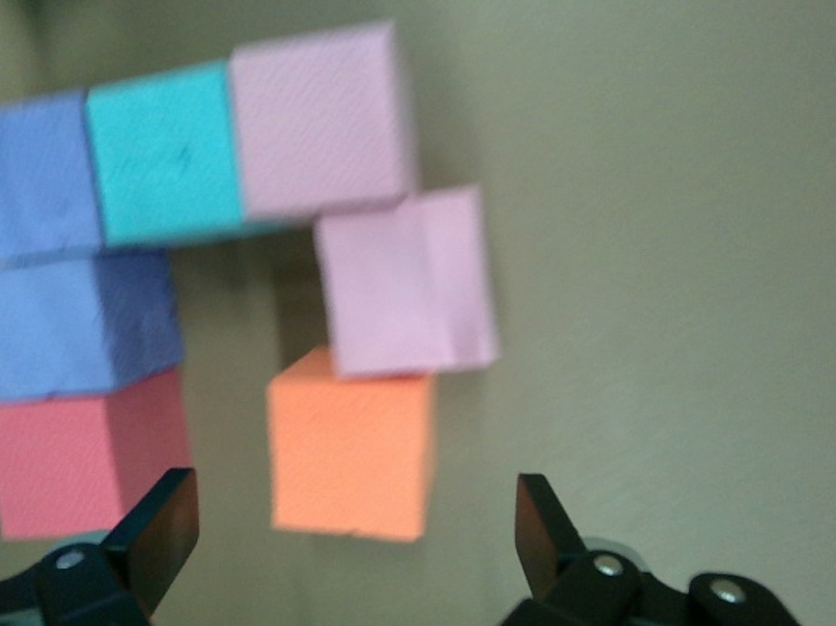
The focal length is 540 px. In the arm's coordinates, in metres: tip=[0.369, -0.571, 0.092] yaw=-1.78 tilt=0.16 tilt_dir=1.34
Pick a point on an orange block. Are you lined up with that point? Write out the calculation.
Orange block: at (353, 437)
Spot straight below the gripper: (378, 460)
Error right in the image ~ -0.009 m
Error up in the image ~ 0.008 m
Image right, in the arm's axes = (cos(yaw), sin(yaw)) = (cos(-1.78), sin(-1.78)) = (-0.208, -0.978)
Image up, in the arm's axes = (-sin(yaw), cos(yaw)) = (0.978, -0.208)
Move = error right * image right + error up * image up = -0.009 * (-0.208, -0.978) + 0.008 * (0.978, -0.208) = (0.010, 0.007) m
Target = tip + move = (0.369, -0.571) + (0.010, 0.007) = (0.379, -0.564) m
Length of the move = sqrt(0.010**2 + 0.007**2) = 0.012 m
Lined up (within 0.02 m)? 0.012 < 0.02, so yes
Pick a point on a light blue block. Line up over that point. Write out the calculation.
Light blue block: at (164, 150)
Spot straight below the gripper: (378, 460)
Error right in the image ~ -0.082 m
Error up in the image ~ 0.115 m
Image right, in the arm's axes = (cos(yaw), sin(yaw)) = (cos(-1.78), sin(-1.78)) = (-0.208, -0.978)
Image up, in the arm's axes = (-sin(yaw), cos(yaw)) = (0.978, -0.208)
Move = error right * image right + error up * image up = -0.082 * (-0.208, -0.978) + 0.115 * (0.978, -0.208) = (0.130, 0.056) m
Target = tip + move = (0.369, -0.571) + (0.130, 0.056) = (0.499, -0.515) m
Length of the move = sqrt(0.130**2 + 0.056**2) = 0.142 m
Lined up before moving (within 0.02 m)? 0.142 >= 0.02, so no
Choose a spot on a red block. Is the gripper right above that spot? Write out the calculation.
Red block: at (81, 465)
Spot straight below the gripper: (378, 460)
Error right in the image ~ -0.128 m
Error up in the image ~ -0.012 m
Image right, in the arm's axes = (cos(yaw), sin(yaw)) = (cos(-1.78), sin(-1.78)) = (-0.208, -0.978)
Image up, in the arm's axes = (-sin(yaw), cos(yaw)) = (0.978, -0.208)
Move = error right * image right + error up * image up = -0.128 * (-0.208, -0.978) + (-0.012) * (0.978, -0.208) = (0.015, 0.128) m
Target = tip + move = (0.369, -0.571) + (0.015, 0.128) = (0.384, -0.443) m
Length of the move = sqrt(0.015**2 + 0.128**2) = 0.129 m
Lined up (within 0.02 m)? 0.129 >= 0.02, so no
